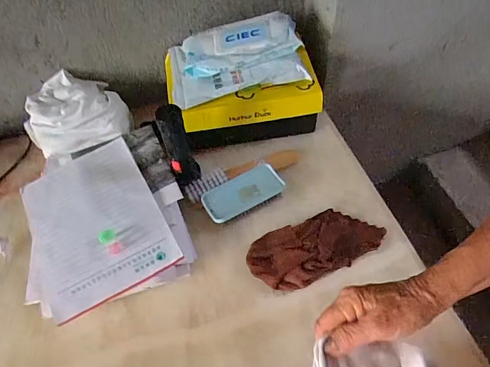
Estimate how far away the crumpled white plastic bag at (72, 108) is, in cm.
72.0
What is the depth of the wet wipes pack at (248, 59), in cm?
67.8
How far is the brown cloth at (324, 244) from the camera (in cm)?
58.5
